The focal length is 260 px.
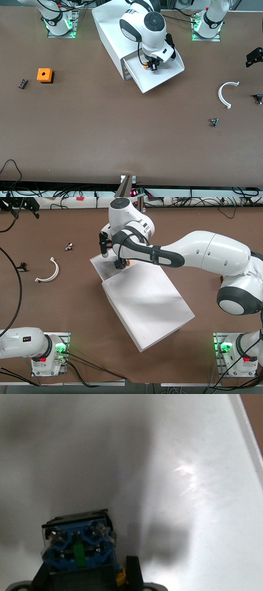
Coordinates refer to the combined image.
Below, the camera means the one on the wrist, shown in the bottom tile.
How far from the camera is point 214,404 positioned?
15.5 cm

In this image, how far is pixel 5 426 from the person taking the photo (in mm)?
157

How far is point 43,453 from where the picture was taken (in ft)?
0.523

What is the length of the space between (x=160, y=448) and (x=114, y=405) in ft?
0.125

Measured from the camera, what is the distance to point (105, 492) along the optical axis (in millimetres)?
162

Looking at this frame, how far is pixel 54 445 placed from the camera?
0.159 metres

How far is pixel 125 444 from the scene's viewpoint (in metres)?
0.158

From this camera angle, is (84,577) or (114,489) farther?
(114,489)

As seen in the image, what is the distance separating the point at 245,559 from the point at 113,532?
3.32 inches

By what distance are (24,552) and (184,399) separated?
5.48 inches

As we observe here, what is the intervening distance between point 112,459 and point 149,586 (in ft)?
0.247

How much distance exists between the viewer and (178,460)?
0.159m

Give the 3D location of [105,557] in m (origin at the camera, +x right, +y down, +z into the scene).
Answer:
(-0.013, 0.032, 0.132)

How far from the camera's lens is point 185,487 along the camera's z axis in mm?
161

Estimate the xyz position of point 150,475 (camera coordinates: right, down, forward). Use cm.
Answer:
(1.1, -1.1, 16.0)

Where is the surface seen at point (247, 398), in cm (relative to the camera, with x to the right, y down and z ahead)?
(15.2, -12.5, 34.8)

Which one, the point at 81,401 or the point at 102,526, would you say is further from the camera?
the point at 81,401

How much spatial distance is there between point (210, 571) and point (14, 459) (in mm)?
141

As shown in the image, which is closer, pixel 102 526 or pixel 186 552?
pixel 102 526

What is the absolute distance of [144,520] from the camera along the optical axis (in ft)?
0.536

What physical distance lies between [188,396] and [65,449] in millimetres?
81
